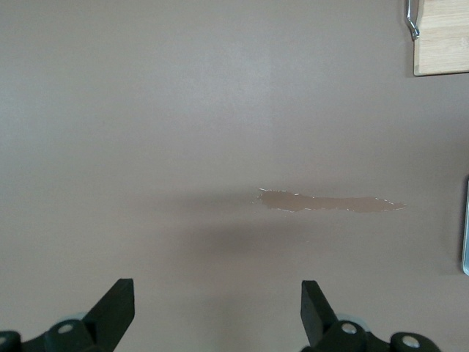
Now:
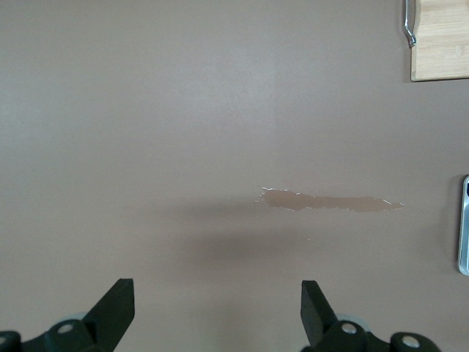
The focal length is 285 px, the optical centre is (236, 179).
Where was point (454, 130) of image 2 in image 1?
[459, 126]
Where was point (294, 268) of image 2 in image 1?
[293, 271]
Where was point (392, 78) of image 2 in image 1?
[394, 72]
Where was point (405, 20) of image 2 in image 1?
[408, 11]
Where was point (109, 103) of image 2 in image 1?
[98, 102]
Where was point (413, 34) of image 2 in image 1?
[416, 25]
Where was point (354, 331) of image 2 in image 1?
on the gripper
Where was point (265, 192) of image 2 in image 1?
[262, 193]
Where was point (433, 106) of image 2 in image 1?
[437, 102]
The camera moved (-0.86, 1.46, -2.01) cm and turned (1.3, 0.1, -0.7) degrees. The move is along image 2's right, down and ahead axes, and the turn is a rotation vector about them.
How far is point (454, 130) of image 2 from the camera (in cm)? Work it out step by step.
Match in image 1: (459, 126)
Lens distortion: small
Corrected for the turn = (459, 126) rotated by (-1.3, -0.1, 0.7) degrees = (458, 135)
Disparity in y = 135 − 130 = 5 px, too small to triangulate
Estimated depth ≈ 53.9 cm
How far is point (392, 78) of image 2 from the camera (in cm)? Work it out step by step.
Match in image 1: (394, 72)
Lens distortion: small
Corrected for the turn = (394, 72) rotated by (-1.3, -0.1, 0.7) degrees = (393, 81)
Disparity in y = 81 − 78 = 3 px, too small to triangulate
Estimated depth ≈ 53.0 cm
